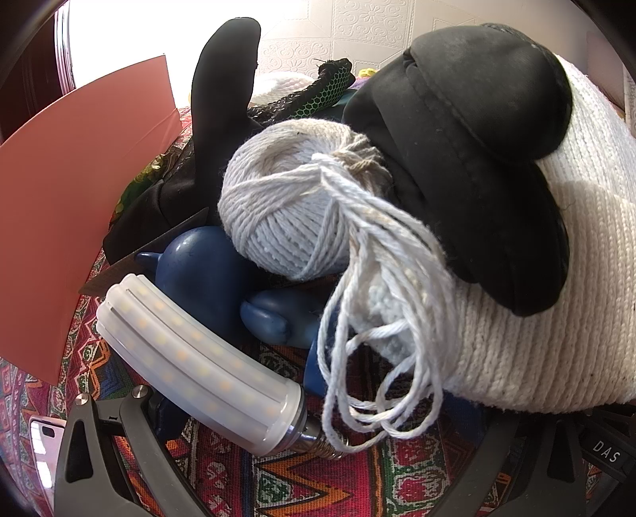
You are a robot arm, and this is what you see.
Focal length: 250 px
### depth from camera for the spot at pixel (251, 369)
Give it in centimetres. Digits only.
7.5

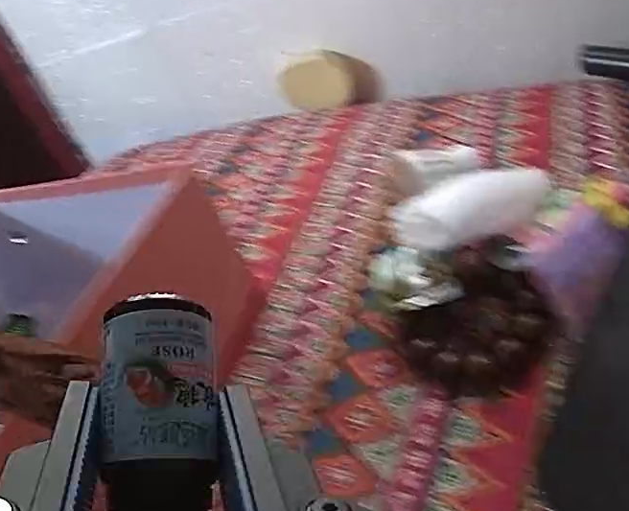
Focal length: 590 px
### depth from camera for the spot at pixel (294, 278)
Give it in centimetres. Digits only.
45.3

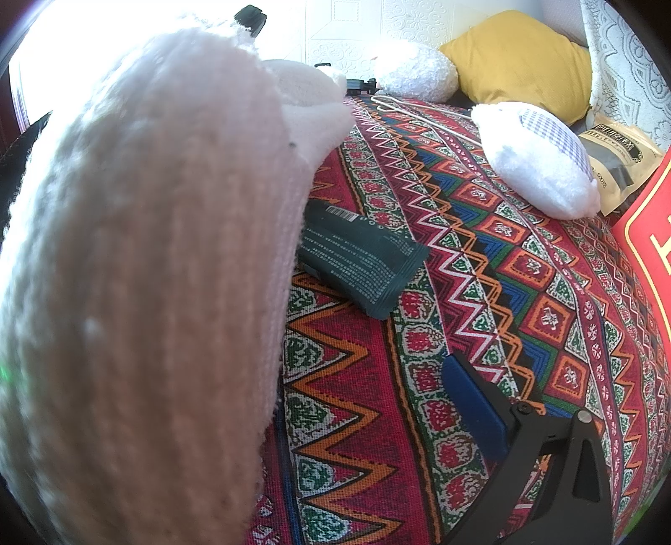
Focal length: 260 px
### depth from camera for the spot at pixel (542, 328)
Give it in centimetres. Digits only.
10.7

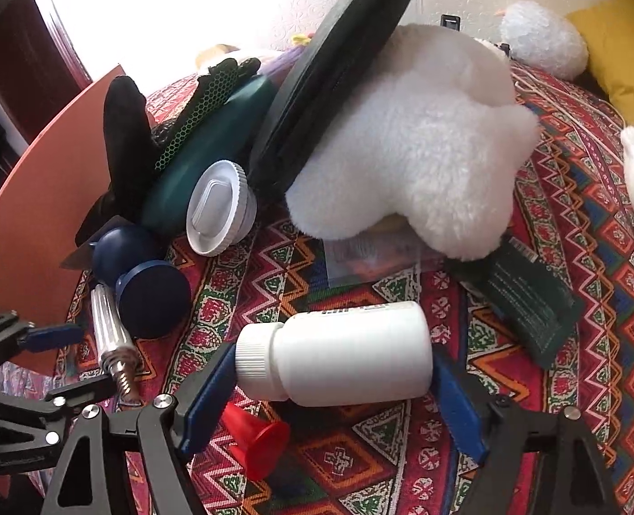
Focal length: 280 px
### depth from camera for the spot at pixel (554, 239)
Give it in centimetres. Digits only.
13.2

